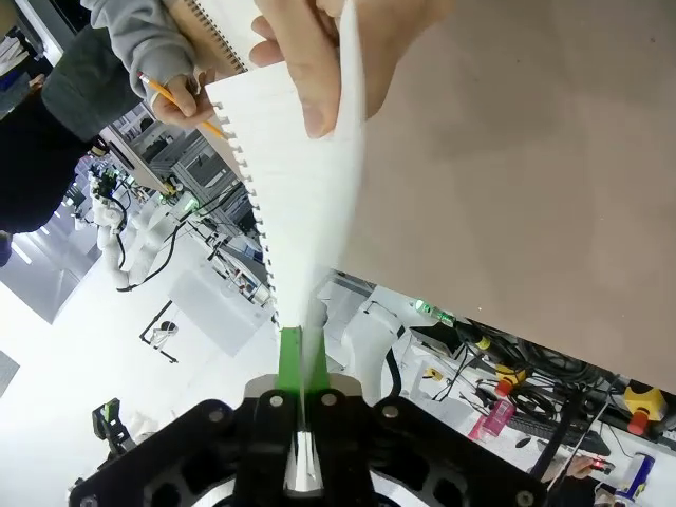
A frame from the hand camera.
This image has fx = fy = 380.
Question: Quick one: depth of pixel column 517, row 72? Answer in meters. Digits only.
Answer: 0.20

Question: Please report the distance between the lens and pixel column 269, row 187. Answer in meters. Digits only.
Answer: 0.18

Question: Depth to pixel column 177, row 224, please. Answer in meters. Digits only.
Answer: 2.25

Question: What's the as-the-crow-flies distance from pixel column 221, row 175 to pixel column 517, row 72? Answer in meters. Digits only.
Answer: 2.21

Question: How much distance separates the camera from pixel column 221, row 175? Answer in meters. Digits only.
Answer: 2.22

Question: At what distance from the camera does pixel column 431, row 89 appear? Answer in meters. Digits only.
Answer: 0.26

Question: What is the depth value of pixel column 48, row 364? Answer in meters. Digits only.
Answer: 2.42

Question: Does pixel column 244, row 325 sit beyond the 1.6 metres mark from the camera? True or false?
Answer: True

